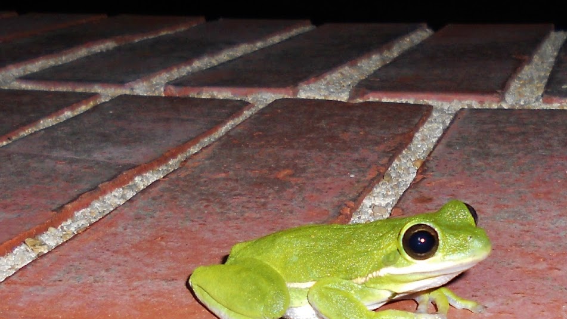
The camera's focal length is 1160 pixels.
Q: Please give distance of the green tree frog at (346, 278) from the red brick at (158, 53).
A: 7.0 inches.
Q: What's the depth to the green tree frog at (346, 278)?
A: 9.5 inches.
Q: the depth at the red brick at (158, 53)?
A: 15.4 inches.
